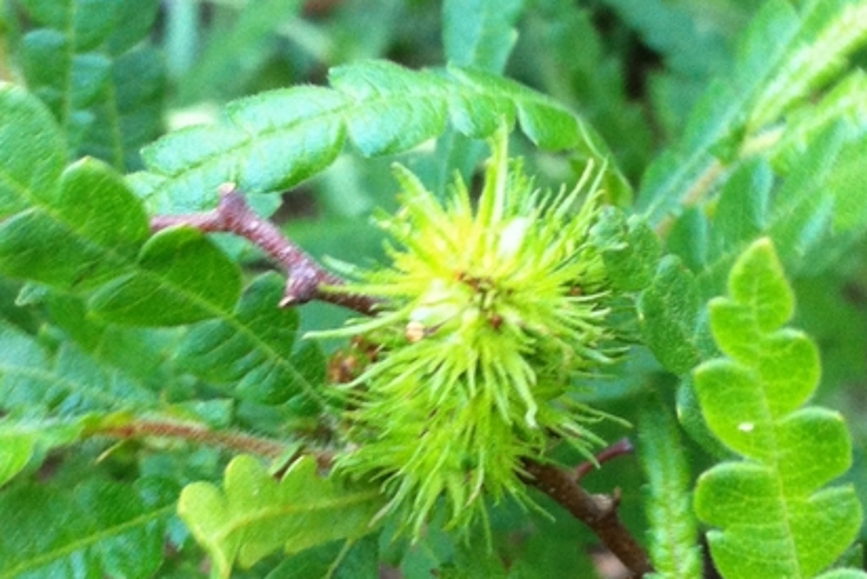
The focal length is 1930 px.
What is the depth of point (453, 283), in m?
0.138
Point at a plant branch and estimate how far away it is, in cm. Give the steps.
Position in the image: (274, 251)
Endpoints: (154, 217), (375, 312)
Size in pixels = sqrt((375 - 154)**2 + (312 - 217)**2) = 241 px
Physical size ~ 1.8 cm
Distance from the camera = focal length * physical size / size in pixels = 1930 * 1.8 / 241 = 14.4 cm
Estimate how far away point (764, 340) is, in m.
0.128
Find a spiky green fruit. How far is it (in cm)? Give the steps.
Position in the image: (478, 340)
Endpoints: (415, 525), (529, 180)
Size in pixels = sqrt((529 - 415)**2 + (525 - 180)**2) = 363 px
Physical size ~ 2.7 cm
Distance from the camera = focal length * physical size / size in pixels = 1930 * 2.7 / 363 = 14.4 cm
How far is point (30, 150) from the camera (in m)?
0.139
